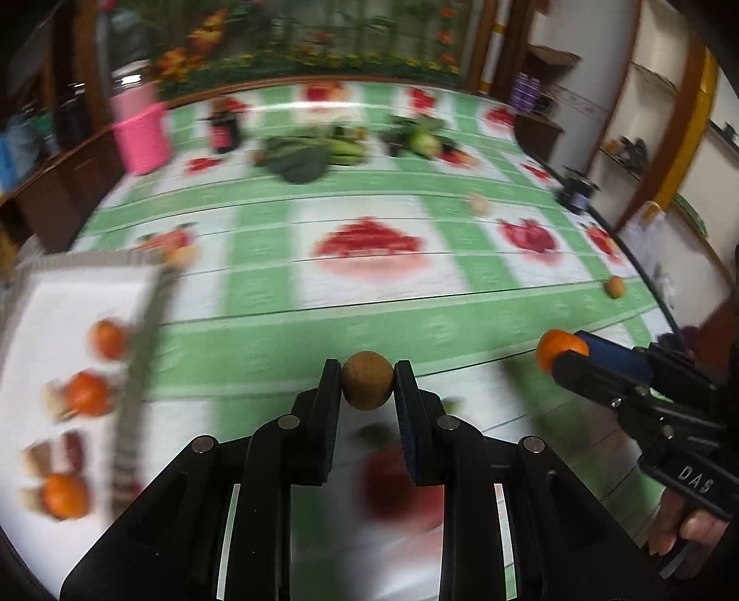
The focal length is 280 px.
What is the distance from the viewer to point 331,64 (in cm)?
89.5

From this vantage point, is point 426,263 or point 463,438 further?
point 426,263

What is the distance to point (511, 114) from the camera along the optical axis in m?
0.491

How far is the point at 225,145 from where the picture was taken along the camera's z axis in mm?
338

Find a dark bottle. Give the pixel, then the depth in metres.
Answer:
[224, 127], 0.318 metres

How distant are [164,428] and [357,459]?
0.120 metres

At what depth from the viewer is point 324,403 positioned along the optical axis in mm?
90

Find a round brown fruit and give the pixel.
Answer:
(367, 380)

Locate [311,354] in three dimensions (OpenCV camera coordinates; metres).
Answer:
(-0.035, 0.033, 0.177)

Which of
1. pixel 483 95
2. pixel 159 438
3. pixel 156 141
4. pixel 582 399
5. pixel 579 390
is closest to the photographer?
pixel 579 390

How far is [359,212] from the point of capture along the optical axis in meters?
0.272

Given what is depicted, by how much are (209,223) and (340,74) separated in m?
1.133

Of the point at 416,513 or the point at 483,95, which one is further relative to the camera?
the point at 483,95

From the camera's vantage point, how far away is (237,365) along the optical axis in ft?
0.541

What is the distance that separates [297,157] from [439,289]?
23.1 centimetres

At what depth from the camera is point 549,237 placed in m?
0.299

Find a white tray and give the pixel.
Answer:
(69, 305)

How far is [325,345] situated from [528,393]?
14.6cm

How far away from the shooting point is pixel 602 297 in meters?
0.246

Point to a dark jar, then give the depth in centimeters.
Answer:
[578, 190], 33.4 centimeters

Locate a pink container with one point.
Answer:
[141,134]

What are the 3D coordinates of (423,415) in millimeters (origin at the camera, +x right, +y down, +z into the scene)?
(18, 36, 84)
